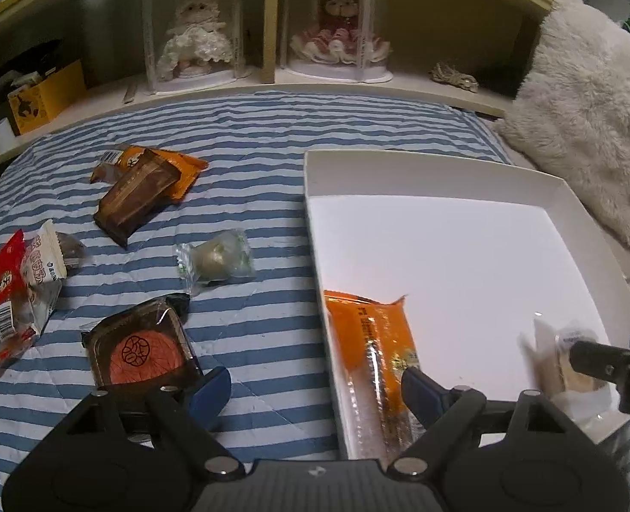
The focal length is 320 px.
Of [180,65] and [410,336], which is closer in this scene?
[410,336]

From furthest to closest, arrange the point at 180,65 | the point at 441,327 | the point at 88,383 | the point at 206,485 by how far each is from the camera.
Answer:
the point at 180,65
the point at 441,327
the point at 88,383
the point at 206,485

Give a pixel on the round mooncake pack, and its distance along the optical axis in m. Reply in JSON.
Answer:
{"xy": [140, 349], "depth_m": 0.167}

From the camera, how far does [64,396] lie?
0.154 metres

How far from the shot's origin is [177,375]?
16.2cm

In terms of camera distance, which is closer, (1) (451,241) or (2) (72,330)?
(2) (72,330)

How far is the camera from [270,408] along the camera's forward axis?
0.180m

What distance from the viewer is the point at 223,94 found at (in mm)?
429

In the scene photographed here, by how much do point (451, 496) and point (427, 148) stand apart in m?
0.380

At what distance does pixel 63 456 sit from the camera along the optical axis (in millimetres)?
45

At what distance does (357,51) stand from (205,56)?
23.5 centimetres

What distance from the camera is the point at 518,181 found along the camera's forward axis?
30.7cm

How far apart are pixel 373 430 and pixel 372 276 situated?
0.120 m

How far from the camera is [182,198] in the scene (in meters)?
0.278

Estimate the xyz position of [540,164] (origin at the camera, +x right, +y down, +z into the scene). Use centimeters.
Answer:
(37.6, -16.9, 42.7)

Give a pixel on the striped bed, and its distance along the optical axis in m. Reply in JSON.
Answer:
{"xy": [252, 319], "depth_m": 0.216}

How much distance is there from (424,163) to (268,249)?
0.547ft

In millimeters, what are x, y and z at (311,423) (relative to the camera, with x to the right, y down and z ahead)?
(-2, 102, 177)

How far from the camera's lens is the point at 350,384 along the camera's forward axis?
0.584ft
